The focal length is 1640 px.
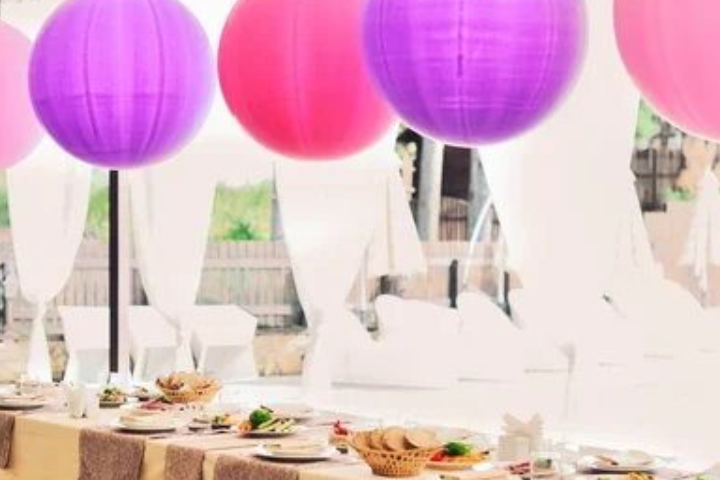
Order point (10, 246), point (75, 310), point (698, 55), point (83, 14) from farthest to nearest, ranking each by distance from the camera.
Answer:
1. point (10, 246)
2. point (75, 310)
3. point (83, 14)
4. point (698, 55)

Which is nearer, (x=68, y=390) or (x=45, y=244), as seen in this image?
(x=68, y=390)

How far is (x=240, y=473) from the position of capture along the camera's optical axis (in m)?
4.75

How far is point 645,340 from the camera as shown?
12698mm

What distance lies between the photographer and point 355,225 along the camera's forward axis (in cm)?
821

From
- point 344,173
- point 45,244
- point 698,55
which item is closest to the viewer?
point 698,55

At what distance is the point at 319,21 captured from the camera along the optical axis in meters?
4.71

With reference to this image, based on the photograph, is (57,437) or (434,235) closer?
(57,437)

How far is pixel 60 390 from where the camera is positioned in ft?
21.1

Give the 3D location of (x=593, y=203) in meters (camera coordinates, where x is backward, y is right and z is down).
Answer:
(-6.96, 0.99, -0.15)

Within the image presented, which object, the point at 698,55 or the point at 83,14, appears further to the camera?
the point at 83,14

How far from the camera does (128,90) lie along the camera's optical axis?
5.06m

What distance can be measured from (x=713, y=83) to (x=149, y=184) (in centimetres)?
600

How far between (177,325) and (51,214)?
152cm

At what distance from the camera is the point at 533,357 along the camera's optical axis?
1207 centimetres

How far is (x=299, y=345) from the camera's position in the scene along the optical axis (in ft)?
47.6

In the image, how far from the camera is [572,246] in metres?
7.00

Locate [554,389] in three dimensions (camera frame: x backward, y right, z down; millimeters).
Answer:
(-11598, 1364, 1048)

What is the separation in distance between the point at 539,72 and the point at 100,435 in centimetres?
214

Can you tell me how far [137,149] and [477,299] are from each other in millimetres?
7722

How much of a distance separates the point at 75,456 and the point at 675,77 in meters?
2.73

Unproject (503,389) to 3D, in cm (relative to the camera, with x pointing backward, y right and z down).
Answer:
(-1202, 105, 109)

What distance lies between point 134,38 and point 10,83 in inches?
37.9
